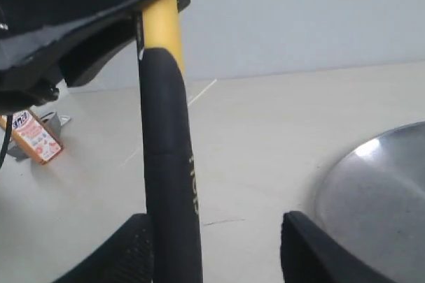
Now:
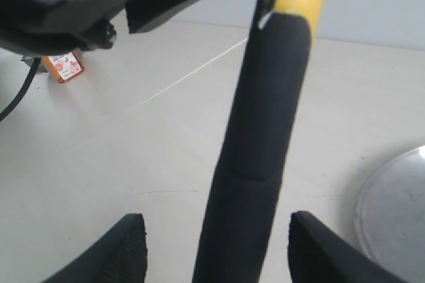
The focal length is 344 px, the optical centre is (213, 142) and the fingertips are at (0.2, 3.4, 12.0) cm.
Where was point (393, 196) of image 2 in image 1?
[345, 193]
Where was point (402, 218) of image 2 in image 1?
[356, 210]
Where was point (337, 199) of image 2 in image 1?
[300, 207]
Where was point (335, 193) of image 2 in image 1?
[298, 203]
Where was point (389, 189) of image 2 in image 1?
[342, 187]
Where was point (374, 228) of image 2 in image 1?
[335, 224]
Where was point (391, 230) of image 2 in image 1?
[348, 223]
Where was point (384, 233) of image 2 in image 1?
[342, 227]
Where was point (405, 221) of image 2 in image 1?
[358, 212]
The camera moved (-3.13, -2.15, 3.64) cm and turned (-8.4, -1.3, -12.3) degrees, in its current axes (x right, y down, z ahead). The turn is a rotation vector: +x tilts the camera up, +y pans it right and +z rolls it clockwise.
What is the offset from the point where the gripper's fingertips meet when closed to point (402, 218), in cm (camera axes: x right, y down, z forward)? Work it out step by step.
Same point in image 1: (356, 210)
Lens distortion: small
Corrected for the turn = (356, 210) rotated by (8.4, 1.3, 12.3) degrees = (349, 189)
Parallax in x = 349 - 402 = -53 px
Pixels from centre = 349 - 213 = 136 px
Depth = (focal length * move right - pixels from centre * move ahead) / parallax = (344 * (-3.13) - 136 * 3.64) / (-53) = (-1076.72 - 495.04) / (-53) = -1571.76 / (-53) = 29.7 cm
Right of the camera ≈ 16.1 cm
Down from the camera ≈ 6.5 cm
Offset = (right, down, depth) - fingertips = (16.1, 6.5, 29.7) - (0.2, 3.4, 12.0) = (15.9, 3.1, 17.7) cm
Would the fingertips close on that exact spot? no
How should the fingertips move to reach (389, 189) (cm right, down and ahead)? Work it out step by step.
Same point in image 1: (342, 187)
Lens distortion: small
Corrected for the turn = (342, 187) rotated by (8.4, 1.3, 12.3) degrees = (342, 164)
Parallax in x = 342 - 389 = -47 px
Pixels from centre = 342 - 213 = 129 px
Depth = (focal length * move right - pixels from centre * move ahead) / parallax = (344 * (-3.13) - 129 * 3.64) / (-47) = (-1076.72 - 469.56) / (-47) = -1546.28 / (-47) = 32.9 cm
Right of the camera ≈ 16.6 cm
Down from the camera ≈ 4.5 cm
Offset = (right, down, depth) - fingertips = (16.6, 4.5, 32.9) - (0.2, 3.4, 12.0) = (16.4, 1.1, 20.9) cm
Would the fingertips close on that exact spot? no
